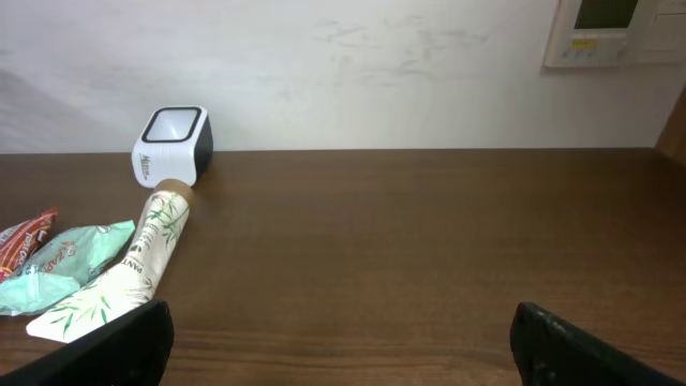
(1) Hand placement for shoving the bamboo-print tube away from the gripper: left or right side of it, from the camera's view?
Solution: right
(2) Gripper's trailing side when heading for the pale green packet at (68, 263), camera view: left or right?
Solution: right
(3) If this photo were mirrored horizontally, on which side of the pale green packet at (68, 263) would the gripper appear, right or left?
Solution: left
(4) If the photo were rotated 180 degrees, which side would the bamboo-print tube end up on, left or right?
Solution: right
